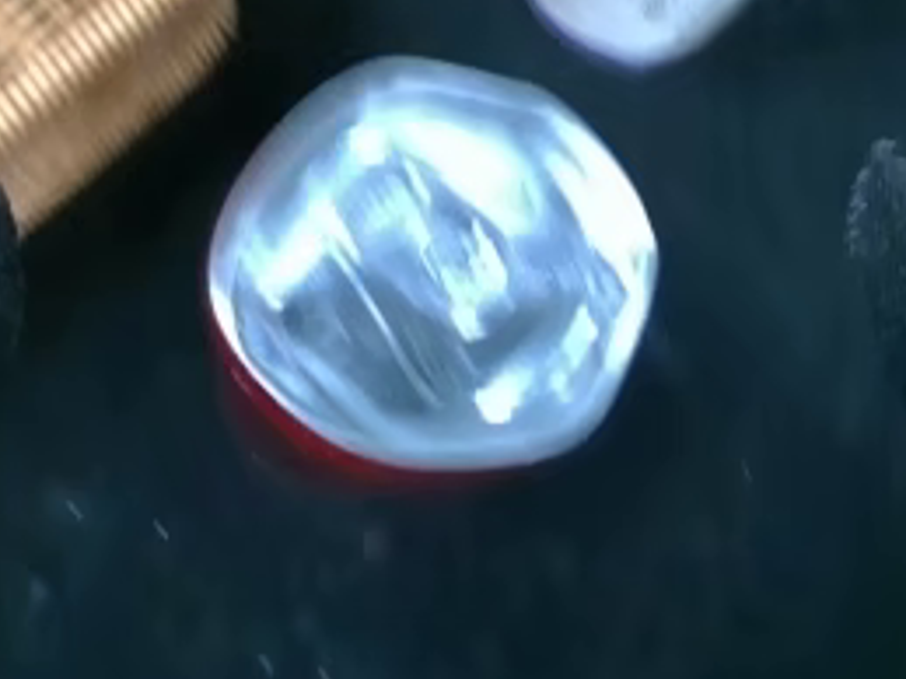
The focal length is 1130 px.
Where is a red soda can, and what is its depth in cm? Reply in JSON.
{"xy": [428, 274], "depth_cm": 14.3}
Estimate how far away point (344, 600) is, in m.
0.271
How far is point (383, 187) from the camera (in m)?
0.145
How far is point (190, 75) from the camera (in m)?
0.289
